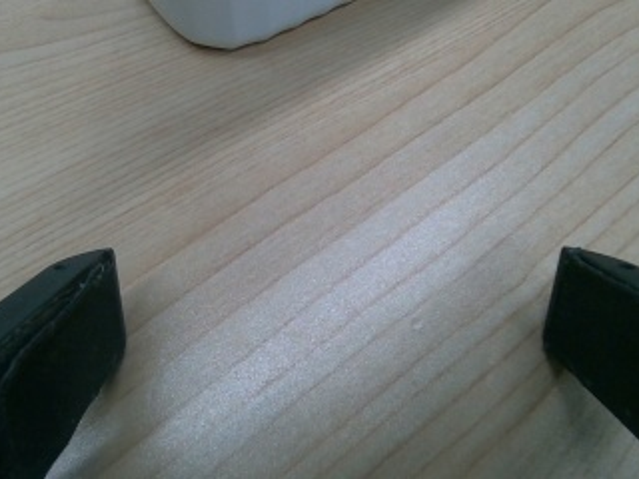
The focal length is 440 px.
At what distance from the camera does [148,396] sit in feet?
0.296

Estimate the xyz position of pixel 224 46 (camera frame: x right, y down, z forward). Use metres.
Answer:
(-0.029, -0.059, 0.131)

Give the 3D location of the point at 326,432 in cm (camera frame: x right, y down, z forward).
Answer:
(0.1, 4.0, 9.0)

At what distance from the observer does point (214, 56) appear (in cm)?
13.4

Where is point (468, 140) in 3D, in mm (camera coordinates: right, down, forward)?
(41, -28, 124)

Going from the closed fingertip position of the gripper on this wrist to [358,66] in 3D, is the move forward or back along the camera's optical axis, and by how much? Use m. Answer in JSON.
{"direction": "forward", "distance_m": 0.021}

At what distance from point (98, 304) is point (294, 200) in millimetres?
56

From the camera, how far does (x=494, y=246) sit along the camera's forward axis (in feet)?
0.361

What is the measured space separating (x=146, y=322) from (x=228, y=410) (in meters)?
0.028

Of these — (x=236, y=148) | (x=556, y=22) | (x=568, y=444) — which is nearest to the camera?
(x=568, y=444)

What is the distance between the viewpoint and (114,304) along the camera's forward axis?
0.253 ft

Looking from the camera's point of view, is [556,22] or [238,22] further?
[556,22]

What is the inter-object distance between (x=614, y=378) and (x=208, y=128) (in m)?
0.108

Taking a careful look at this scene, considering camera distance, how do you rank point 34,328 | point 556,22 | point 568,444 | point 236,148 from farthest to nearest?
point 556,22 > point 236,148 > point 568,444 > point 34,328

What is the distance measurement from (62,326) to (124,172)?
0.204 ft

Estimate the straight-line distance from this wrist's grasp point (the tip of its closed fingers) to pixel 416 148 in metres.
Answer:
0.042

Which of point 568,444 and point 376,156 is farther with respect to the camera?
point 376,156

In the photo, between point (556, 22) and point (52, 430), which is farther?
point (556, 22)

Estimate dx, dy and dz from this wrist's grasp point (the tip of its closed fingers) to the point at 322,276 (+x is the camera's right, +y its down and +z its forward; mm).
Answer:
(-1, 1, -10)

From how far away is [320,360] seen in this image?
9.6cm

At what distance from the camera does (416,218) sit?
113 millimetres

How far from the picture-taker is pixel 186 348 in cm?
9.5

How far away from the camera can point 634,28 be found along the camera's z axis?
147mm

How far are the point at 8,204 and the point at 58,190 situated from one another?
13 mm

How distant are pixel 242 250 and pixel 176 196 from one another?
24mm

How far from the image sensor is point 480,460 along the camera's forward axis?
3.50 inches

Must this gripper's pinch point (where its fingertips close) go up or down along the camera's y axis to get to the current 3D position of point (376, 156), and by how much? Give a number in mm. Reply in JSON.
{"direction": "up", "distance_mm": 30}
